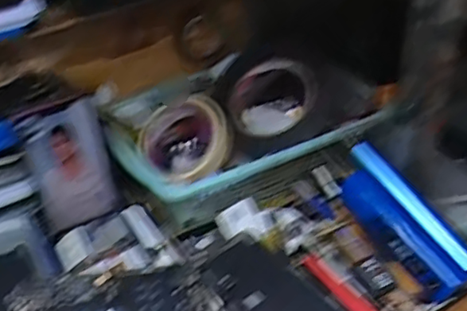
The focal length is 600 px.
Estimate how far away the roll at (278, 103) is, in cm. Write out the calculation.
Edge pixels: (228, 97), (317, 97)
True span ~ 9.4 cm
Span in pixels = 317 - 228 = 89 px
Distance = focal length * true span / span in pixels = 600 * 9.4 / 89 = 63.4 cm
